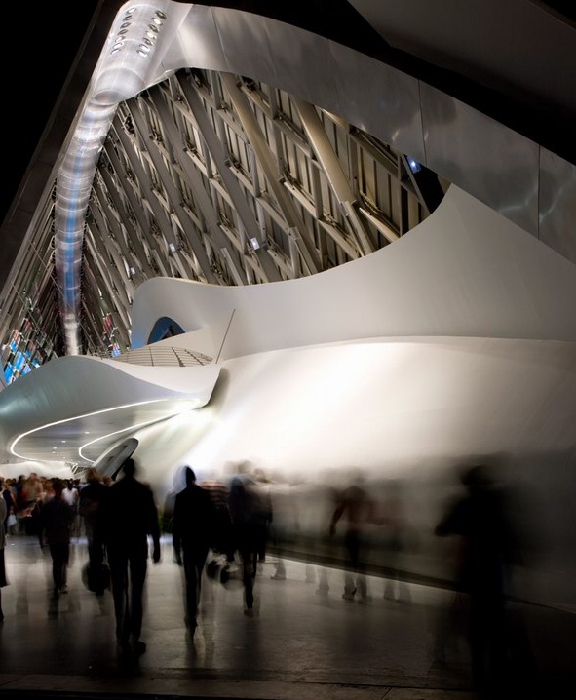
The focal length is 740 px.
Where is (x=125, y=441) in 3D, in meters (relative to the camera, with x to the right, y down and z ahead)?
(-5.12, 2.87, 23.36)

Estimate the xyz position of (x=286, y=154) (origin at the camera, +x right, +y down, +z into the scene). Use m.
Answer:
(-0.04, -4.44, 16.79)

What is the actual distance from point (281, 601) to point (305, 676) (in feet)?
9.97

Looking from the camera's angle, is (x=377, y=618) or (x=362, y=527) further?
(x=362, y=527)

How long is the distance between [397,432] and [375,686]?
519 cm

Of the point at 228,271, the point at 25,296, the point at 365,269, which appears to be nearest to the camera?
the point at 365,269

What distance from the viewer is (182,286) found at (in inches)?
737

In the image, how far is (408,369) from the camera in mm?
9763

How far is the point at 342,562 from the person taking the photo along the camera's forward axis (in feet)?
30.4

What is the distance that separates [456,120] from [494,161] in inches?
18.1

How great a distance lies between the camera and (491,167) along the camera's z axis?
5425 millimetres

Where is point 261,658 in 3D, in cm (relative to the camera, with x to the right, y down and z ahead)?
(-16, 185, 447)

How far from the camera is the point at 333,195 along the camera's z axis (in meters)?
15.4

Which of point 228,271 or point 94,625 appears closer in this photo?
point 94,625

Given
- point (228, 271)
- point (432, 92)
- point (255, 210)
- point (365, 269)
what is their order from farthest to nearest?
point (228, 271), point (255, 210), point (365, 269), point (432, 92)

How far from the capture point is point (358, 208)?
1398 cm

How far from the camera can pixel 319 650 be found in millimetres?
4660

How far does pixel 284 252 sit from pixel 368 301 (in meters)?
8.51

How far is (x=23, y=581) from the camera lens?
29.8 ft

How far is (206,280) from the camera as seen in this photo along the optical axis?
26.6 meters

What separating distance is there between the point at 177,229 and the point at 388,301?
17.8m

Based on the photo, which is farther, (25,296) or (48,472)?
(48,472)

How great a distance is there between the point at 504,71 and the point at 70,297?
47398mm
